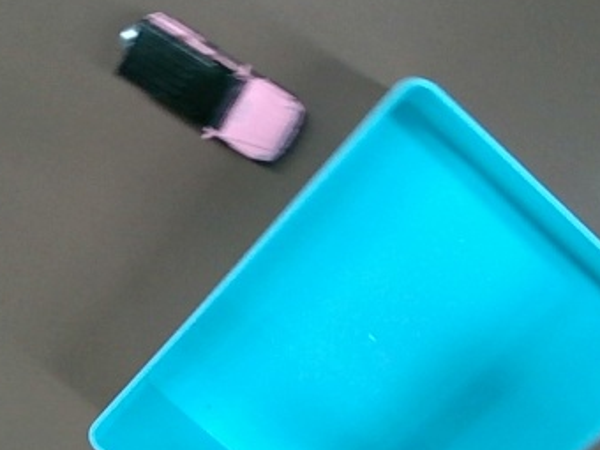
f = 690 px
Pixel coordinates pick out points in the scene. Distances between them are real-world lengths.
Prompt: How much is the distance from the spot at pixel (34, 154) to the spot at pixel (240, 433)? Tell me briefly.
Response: The distance is about 27 cm.

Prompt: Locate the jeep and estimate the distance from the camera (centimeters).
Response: (212, 90), 46 cm

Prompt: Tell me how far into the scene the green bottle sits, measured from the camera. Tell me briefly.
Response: I can't find the green bottle in this picture.

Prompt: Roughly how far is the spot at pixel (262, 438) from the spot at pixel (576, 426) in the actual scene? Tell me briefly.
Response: approx 23 cm

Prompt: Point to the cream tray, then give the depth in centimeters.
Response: I don't see a cream tray.

